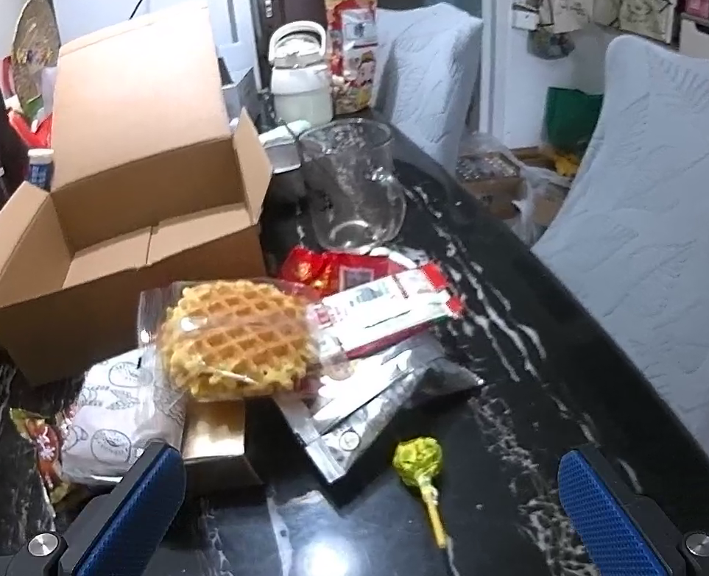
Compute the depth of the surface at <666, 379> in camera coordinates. Around 498 mm.
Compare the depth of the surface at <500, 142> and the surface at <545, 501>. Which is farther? The surface at <500, 142>, I'd say.
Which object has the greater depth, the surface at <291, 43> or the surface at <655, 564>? Farther: the surface at <291, 43>
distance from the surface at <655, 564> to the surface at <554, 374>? Approximately 255 mm.
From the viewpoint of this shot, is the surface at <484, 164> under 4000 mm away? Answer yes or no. yes
